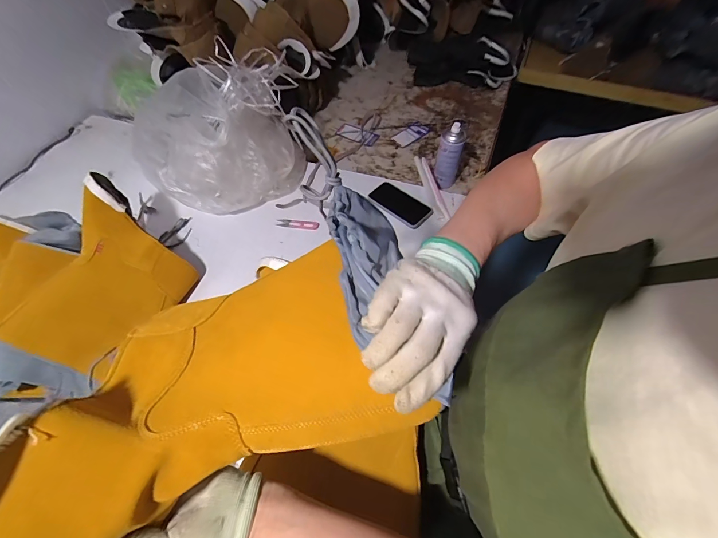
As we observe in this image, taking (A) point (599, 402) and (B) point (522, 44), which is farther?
(B) point (522, 44)

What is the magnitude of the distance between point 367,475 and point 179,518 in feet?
0.68

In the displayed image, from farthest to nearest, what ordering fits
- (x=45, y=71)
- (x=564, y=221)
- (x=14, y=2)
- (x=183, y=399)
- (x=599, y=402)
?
(x=45, y=71) > (x=14, y=2) > (x=564, y=221) > (x=183, y=399) > (x=599, y=402)

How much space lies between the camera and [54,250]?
67.2 cm

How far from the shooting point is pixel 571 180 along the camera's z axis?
325 mm

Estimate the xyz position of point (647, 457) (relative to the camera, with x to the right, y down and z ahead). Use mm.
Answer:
(142, 93, 169)

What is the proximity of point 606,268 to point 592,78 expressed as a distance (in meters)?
1.67

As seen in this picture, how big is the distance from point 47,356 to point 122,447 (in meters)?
0.46

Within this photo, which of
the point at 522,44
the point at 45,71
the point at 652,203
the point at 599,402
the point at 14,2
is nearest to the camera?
the point at 599,402

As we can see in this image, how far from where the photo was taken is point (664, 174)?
0.23m

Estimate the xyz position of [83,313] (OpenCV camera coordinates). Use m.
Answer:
(-0.483, 0.078, 0.599)

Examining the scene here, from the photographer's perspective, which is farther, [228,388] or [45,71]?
[45,71]

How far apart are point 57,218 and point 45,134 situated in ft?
1.66

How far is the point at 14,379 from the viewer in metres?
0.54

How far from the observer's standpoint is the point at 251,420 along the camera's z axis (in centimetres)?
26.4

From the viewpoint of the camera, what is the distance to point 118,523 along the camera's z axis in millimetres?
234

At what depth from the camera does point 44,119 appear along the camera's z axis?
1104 millimetres

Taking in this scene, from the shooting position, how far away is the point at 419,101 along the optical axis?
1.21 m

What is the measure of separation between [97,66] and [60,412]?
4.478ft

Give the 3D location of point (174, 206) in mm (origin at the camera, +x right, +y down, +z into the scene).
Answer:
(-472, -160, 872)

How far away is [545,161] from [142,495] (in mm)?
458

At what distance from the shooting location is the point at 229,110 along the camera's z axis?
736mm

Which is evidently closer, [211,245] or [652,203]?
[652,203]
